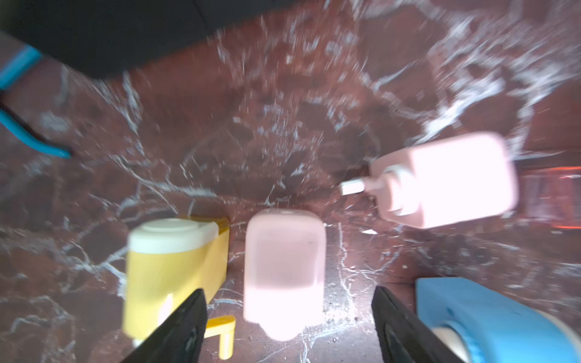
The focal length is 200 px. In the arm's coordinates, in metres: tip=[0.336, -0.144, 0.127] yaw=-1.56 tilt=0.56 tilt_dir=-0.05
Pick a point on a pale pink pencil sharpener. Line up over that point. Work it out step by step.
Pale pink pencil sharpener: at (285, 233)
Where the gripper would land: (288, 270)
Gap right in the picture ≈ -0.002 m
Gap up in the picture ≈ 0.022 m
Picture right, in the arm's axes = (cos(yaw), sin(yaw)) = (cos(-1.56), sin(-1.56)) = (0.011, -1.000)
Picture up, in the arm's axes = (-sin(yaw), cos(yaw)) = (1.000, 0.011)
Move = gap right * picture right + gap up * picture up = -0.002 * (0.011, -1.000) + 0.022 * (1.000, 0.011) = (0.022, 0.002) m
Goal = tip + move = (0.336, -0.144) + (0.022, 0.002) = (0.358, -0.142) m
Distance to move = sqrt(0.022^2 + 0.002^2) = 0.022 m
Lined up to begin with (within 0.02 m)? 0.022 >= 0.02, so no
